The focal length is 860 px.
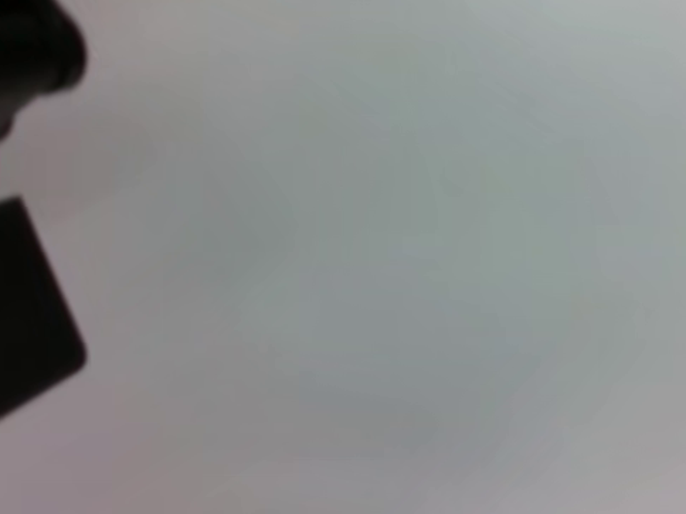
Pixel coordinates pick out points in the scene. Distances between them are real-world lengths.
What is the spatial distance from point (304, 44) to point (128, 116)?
5.0 cm

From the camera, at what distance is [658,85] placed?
0.22 m

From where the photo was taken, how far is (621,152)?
21.6 centimetres

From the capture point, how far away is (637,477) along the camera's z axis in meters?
0.20

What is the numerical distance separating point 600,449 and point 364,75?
11.0 cm

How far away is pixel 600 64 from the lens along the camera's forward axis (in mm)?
221

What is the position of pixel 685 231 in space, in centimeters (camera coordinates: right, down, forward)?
(8.4, -0.6, 21.1)

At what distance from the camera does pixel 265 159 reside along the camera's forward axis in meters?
0.22

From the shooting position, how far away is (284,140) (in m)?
0.22

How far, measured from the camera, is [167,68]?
0.753 ft

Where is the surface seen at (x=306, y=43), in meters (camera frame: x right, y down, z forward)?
(-0.010, -0.057, 0.228)

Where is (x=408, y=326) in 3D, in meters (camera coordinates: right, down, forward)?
(0.016, 0.017, 0.210)

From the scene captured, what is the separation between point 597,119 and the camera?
0.716 feet

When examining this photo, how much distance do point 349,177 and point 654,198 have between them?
7.6cm

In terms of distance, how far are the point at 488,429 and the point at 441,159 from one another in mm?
68

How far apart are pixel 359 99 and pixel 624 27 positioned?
72 millimetres

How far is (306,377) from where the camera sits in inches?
8.25

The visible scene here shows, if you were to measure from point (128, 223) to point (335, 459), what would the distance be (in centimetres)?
7.9
